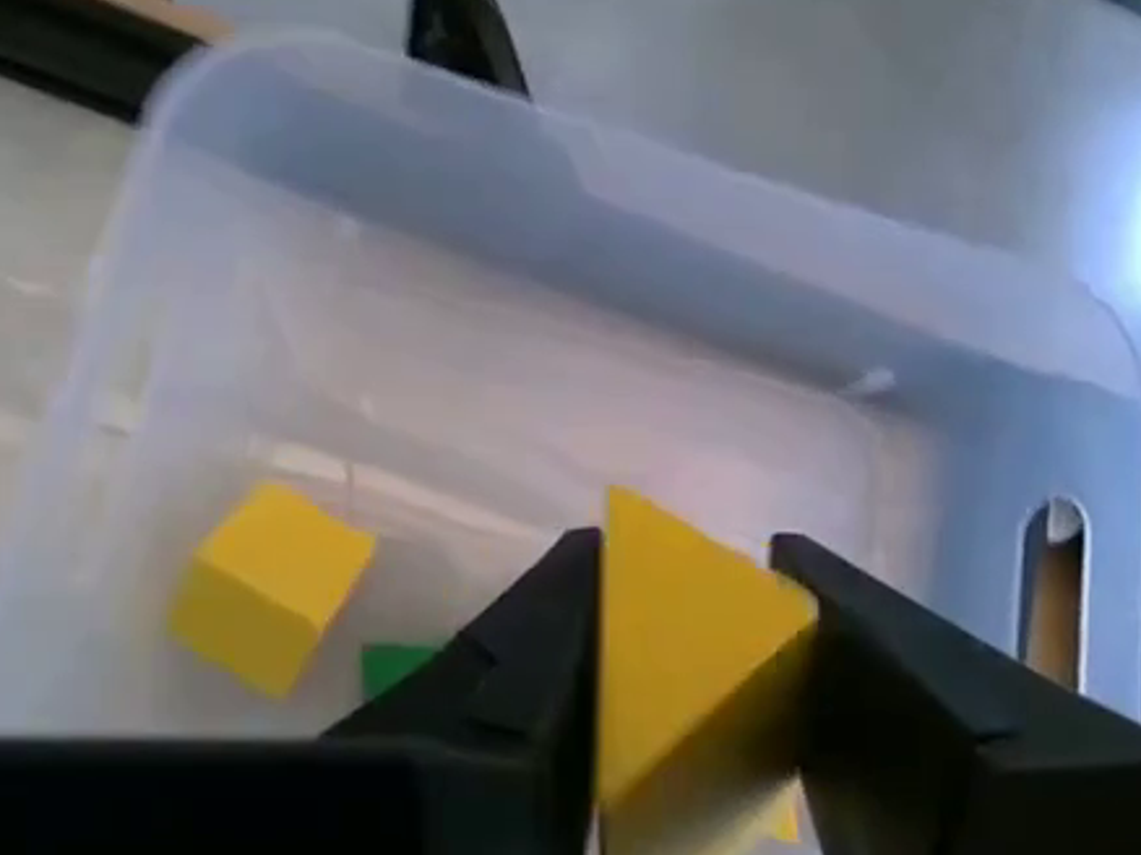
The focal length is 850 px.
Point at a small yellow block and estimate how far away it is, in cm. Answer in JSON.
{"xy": [277, 564], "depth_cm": 19.1}
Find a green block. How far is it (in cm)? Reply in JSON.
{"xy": [381, 658], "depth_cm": 20.4}
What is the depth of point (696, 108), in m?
0.278
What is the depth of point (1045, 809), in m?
0.048
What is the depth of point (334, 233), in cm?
22.5
